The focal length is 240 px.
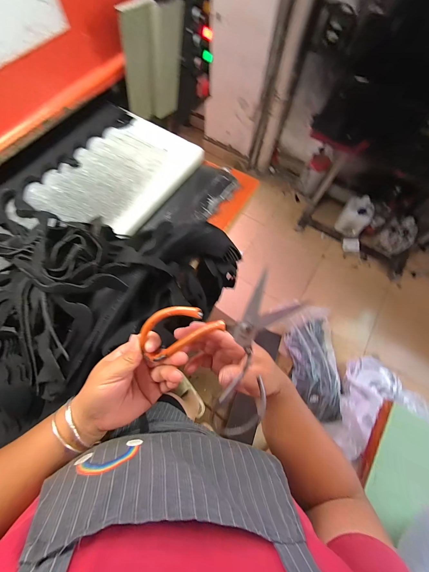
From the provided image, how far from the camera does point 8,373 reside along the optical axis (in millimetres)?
416

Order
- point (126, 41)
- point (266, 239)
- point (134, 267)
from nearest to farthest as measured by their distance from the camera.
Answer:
point (134, 267)
point (126, 41)
point (266, 239)

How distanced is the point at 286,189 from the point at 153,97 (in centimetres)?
154.4

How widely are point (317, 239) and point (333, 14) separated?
118.1 centimetres

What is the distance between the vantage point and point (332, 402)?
1.23 meters

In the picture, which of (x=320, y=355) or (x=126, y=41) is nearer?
(x=126, y=41)

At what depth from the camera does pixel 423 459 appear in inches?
27.26

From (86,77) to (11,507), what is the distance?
86.1 centimetres

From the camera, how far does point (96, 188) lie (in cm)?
61.8

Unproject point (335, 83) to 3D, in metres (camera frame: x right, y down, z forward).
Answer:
(0.673, -1.132, 1.336)

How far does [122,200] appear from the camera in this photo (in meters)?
0.61

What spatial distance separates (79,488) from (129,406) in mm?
87

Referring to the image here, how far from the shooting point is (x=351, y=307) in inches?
68.46

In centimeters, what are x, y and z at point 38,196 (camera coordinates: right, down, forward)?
(-44.3, -22.4, 60.1)

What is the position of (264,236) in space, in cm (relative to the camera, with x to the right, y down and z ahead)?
(39.0, -38.5, 186.3)

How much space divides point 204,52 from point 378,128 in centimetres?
101.6

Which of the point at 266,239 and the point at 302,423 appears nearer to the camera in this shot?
the point at 302,423

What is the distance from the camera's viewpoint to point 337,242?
1.80m

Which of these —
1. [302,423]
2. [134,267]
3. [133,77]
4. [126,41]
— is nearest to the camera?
[302,423]

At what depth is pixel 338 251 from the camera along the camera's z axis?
179.8 cm

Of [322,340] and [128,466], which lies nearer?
[128,466]

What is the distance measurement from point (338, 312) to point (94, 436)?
181.3 cm

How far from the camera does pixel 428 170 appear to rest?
1468 millimetres
